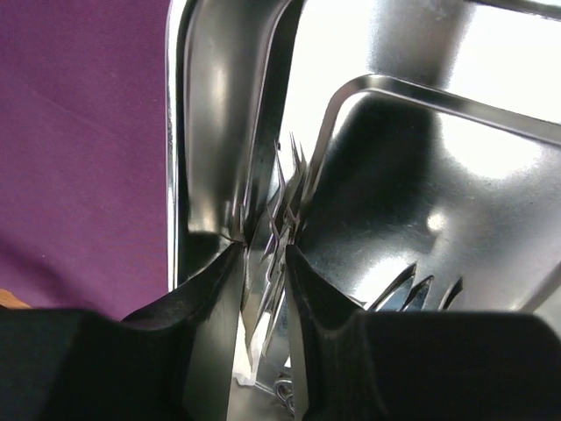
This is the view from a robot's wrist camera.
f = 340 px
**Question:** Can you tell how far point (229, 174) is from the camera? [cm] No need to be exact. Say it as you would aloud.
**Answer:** twelve centimetres

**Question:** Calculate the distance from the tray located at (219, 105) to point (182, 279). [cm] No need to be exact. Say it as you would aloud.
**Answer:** six centimetres

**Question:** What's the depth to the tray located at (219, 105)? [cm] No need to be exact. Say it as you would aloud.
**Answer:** ten centimetres

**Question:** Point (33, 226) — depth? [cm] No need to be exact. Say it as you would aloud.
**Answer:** twenty-two centimetres

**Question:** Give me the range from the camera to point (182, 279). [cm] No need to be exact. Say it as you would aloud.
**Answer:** twelve centimetres

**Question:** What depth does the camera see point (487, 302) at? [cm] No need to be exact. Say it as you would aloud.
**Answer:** thirteen centimetres

